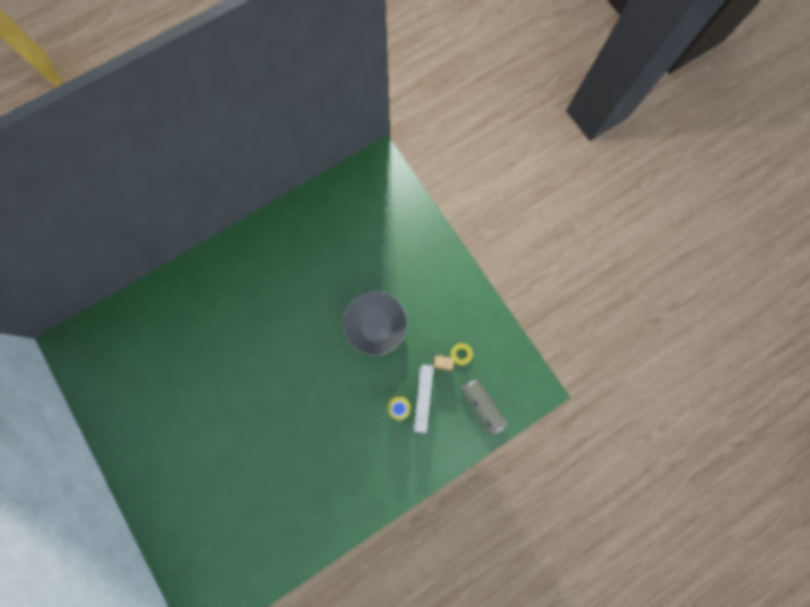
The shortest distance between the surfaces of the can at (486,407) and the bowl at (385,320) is 189 mm.
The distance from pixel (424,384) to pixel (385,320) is 215 mm.
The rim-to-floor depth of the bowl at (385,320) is 71 mm.
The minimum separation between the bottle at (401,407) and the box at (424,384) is 16 mm.
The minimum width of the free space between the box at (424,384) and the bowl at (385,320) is 74 mm.
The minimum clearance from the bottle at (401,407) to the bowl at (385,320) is 108 mm.
